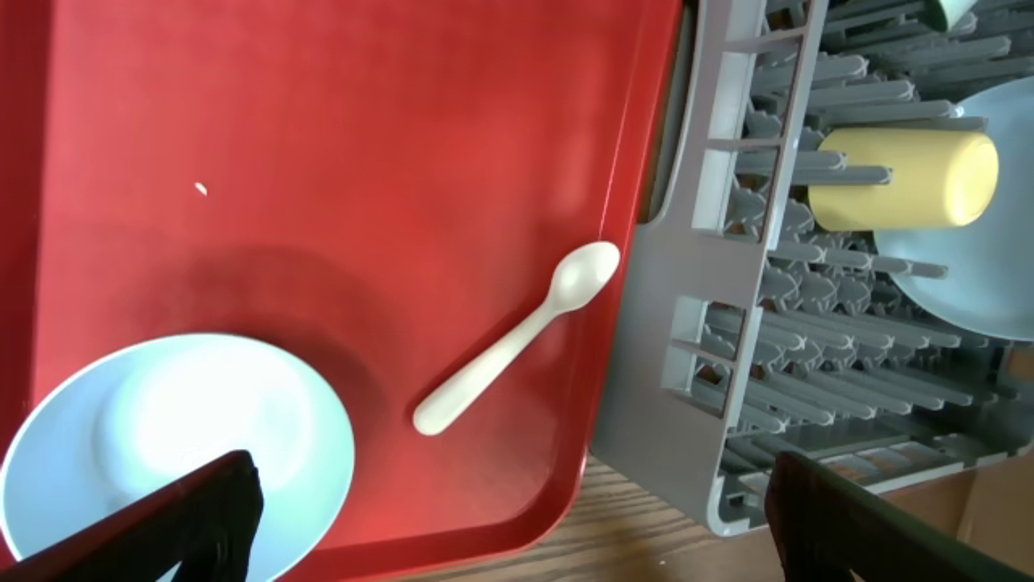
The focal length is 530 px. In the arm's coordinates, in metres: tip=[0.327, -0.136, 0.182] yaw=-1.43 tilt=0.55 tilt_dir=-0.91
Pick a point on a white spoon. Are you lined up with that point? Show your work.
White spoon: at (516, 337)
Spot straight below the gripper: (335, 292)
Offset right in the picture: about 0.097 m
Offset up in the picture: about -0.032 m
Picture right, in the arm's axes = (cos(yaw), sin(yaw)) = (cos(-1.43), sin(-1.43)) = (0.140, -0.990)
Picture up, in the arm's axes = (-sin(yaw), cos(yaw)) = (0.990, 0.140)
Move = offset right * picture right + offset up * picture up = 0.097 * (0.140, -0.990) + (-0.032) * (0.990, 0.140) = (-0.018, -0.101) m
New position = tip + move = (0.327, -0.136) + (-0.018, -0.101) = (0.309, -0.237) m
Distance to move = sqrt((-0.018)^2 + (-0.101)^2) = 0.103 m
Lined up (within 0.02 m)? 0.103 >= 0.02, so no
